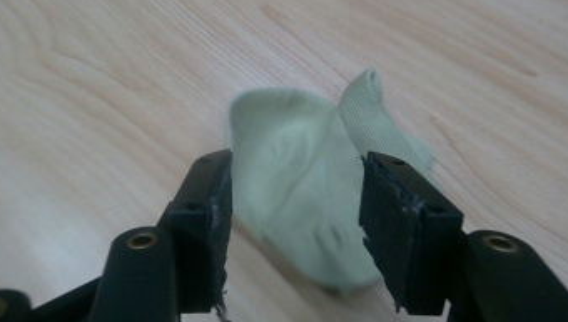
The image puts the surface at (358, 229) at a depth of 0.152 meters.
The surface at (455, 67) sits 0.200 meters from the camera.
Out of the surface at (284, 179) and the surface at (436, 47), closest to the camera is the surface at (284, 179).
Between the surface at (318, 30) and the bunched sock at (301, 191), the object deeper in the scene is the surface at (318, 30).
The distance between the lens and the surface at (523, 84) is 0.195 meters.
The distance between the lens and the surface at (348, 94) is 0.168 meters.
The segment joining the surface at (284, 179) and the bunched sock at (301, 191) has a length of 0.010 meters.
